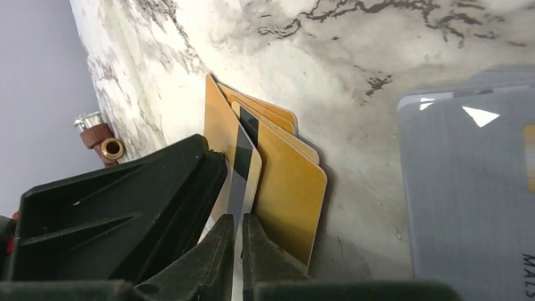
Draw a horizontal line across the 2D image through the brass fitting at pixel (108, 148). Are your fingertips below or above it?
In the 2D image, the fingertips are below the brass fitting at pixel (108, 148).

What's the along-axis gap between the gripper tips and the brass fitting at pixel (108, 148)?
About 0.210 meters.

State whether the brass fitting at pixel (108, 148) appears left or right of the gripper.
Left, judging by the image.

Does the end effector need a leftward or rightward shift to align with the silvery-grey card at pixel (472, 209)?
The answer is right.

